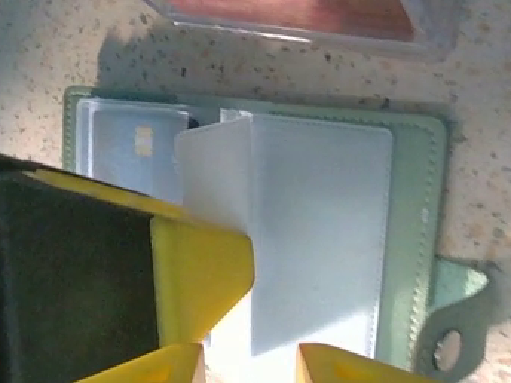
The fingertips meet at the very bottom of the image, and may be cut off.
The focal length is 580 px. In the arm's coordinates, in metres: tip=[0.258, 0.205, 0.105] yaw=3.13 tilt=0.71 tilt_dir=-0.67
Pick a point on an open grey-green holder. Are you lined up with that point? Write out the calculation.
Open grey-green holder: pixel (418, 226)
Spot straight below the gripper: (424, 263)
Error right in the picture ≈ -0.002 m
Error up in the picture ≈ 0.011 m
Picture right, in the arm's axes = (cos(yaw), sin(yaw)) = (cos(3.13), sin(3.13)) = (-1.000, 0.012)
Picture up, in the arm's axes = (-sin(yaw), cos(yaw)) = (-0.012, -1.000)
Move = error right × picture right + error up × picture up = -0.002 × (-1.000, 0.012) + 0.011 × (-0.012, -1.000) = (0.002, -0.011) m
Target = tip + move = (0.258, 0.205) + (0.002, -0.011) = (0.260, 0.194) m
Distance to move = √(0.002² + (-0.011)²) = 0.011 m
Lined up (within 0.02 m)? 0.011 < 0.02, so yes
